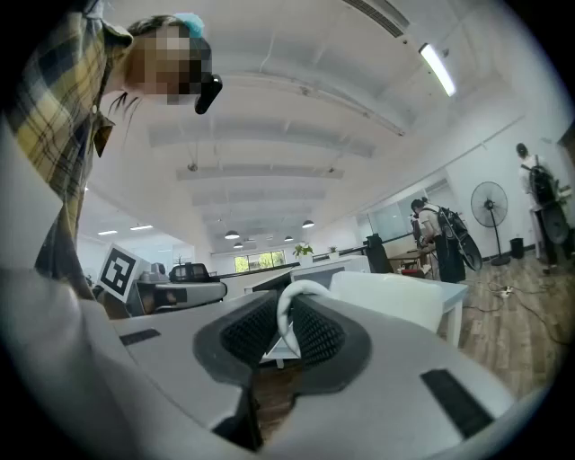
[request] What's the camera's distance to pixel (279, 100)?
1. 95 centimetres 2. 187 centimetres 3. 48 centimetres
[reply] 2.
[request] At what distance from the camera does pixel (252, 230) appear?
1. 627 centimetres 2. 1243 centimetres 3. 159 centimetres 4. 316 centimetres
[reply] 1.
[request] Can you see whether pixel (403, 188) or pixel (331, 124) is farther from the camera?
1. pixel (331, 124) 2. pixel (403, 188)
[reply] 2.
[request] Give an estimate of the distance between pixel (279, 100) and pixel (219, 172).
1. 356 centimetres 2. 110 centimetres 3. 162 centimetres 4. 240 centimetres
[reply] 4.
